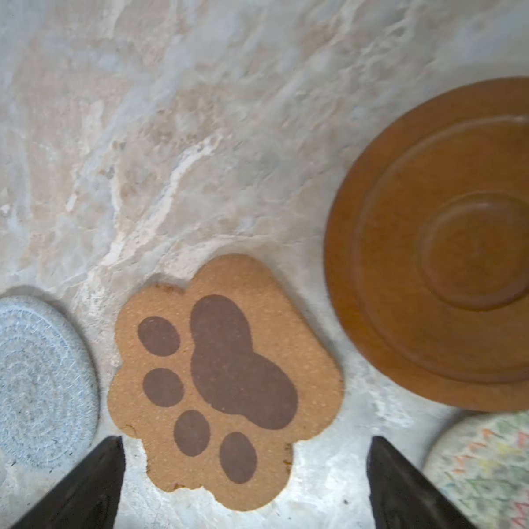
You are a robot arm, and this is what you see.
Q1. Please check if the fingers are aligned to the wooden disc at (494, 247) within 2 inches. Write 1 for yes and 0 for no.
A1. 0

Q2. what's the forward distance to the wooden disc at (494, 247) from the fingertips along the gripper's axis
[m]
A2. Approx. 0.042 meters.

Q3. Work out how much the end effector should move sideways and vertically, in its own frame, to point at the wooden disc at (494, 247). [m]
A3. 0.097 meters to the right, 0.049 meters up.

